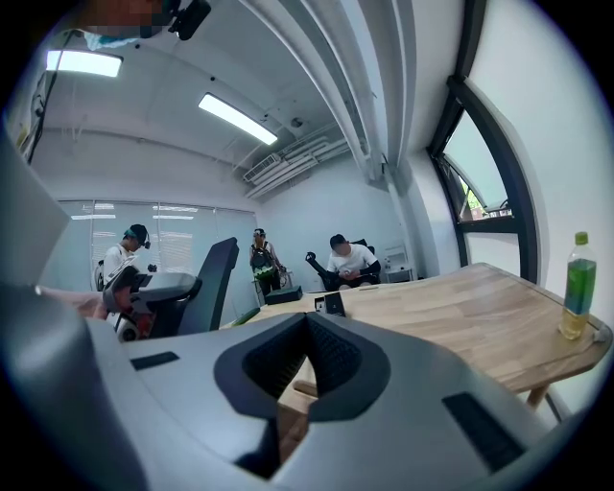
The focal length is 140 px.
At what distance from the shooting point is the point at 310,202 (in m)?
3.057

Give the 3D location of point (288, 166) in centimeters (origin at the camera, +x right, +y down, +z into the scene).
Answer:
(-36.5, -153.1, 270.4)

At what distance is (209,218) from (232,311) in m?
1.936

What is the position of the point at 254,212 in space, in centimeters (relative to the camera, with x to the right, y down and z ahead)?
(-135.9, -79.1, 364.2)

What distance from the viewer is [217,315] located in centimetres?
11.9

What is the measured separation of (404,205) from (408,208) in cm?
7.4

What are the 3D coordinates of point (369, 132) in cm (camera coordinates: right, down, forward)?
(60.0, -104.0, 111.5)

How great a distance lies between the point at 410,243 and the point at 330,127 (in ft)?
7.554

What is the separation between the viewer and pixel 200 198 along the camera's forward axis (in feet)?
8.069

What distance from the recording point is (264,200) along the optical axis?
3718 millimetres

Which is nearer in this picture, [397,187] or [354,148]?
[354,148]

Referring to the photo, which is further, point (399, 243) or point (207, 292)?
point (399, 243)

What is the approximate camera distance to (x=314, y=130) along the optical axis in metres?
2.347

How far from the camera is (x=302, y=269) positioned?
10.617ft

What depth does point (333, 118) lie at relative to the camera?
2062mm

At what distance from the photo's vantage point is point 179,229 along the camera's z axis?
6.820 feet

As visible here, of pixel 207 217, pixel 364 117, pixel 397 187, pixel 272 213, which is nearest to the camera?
pixel 364 117

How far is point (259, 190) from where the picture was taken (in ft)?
10.672

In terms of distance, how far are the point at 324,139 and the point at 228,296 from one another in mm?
3517

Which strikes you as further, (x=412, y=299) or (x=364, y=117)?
(x=364, y=117)

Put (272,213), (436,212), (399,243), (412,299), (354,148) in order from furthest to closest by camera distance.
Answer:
(272,213) → (399,243) → (354,148) → (436,212) → (412,299)

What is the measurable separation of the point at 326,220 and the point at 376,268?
163.4cm

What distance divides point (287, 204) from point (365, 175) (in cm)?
188.4
